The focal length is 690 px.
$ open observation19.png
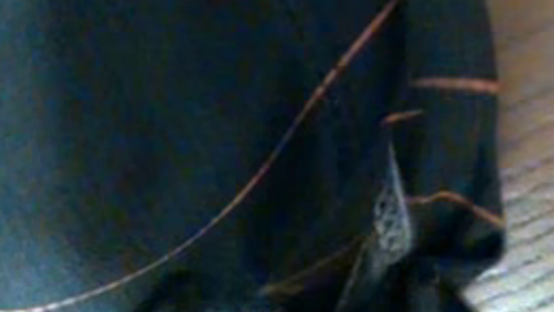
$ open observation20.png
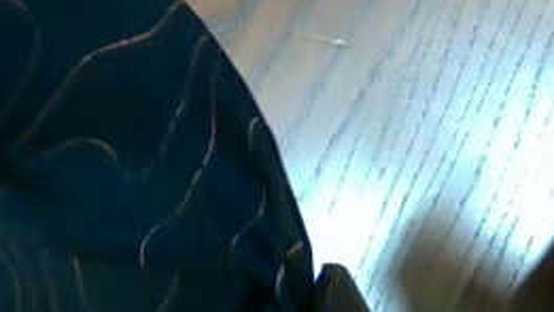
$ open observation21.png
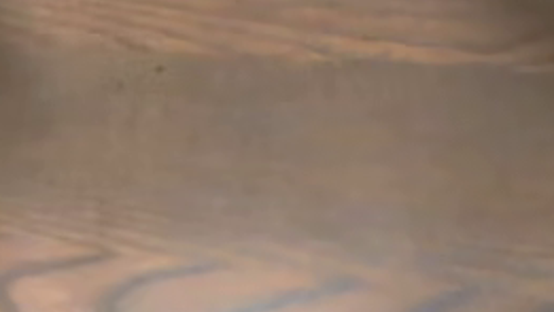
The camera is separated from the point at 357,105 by 575 millimetres.
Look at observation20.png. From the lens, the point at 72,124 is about 240 millimetres away.
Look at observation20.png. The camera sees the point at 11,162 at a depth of 244 millimetres.
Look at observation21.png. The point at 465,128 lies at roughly 553 millimetres from the camera.
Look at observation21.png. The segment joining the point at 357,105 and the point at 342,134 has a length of 29 millimetres.
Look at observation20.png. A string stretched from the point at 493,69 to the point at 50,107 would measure 158 millimetres.
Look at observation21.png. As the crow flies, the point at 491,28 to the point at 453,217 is 166 millimetres.
